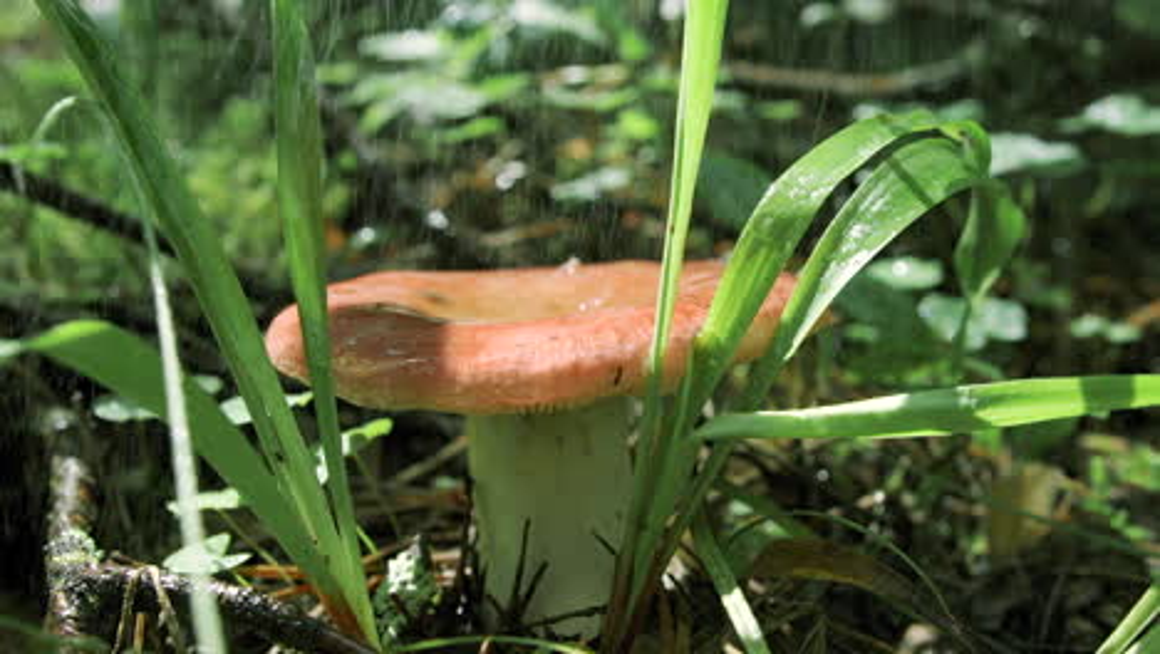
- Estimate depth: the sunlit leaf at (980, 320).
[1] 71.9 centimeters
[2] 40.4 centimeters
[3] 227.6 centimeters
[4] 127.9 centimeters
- 2
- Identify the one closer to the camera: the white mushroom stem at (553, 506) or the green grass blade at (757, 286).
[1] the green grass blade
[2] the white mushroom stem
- 1
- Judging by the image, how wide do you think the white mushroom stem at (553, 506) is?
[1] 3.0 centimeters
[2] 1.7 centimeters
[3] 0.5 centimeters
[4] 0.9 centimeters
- 1
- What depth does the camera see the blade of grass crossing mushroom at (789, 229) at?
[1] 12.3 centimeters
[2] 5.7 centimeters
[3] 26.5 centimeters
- 3
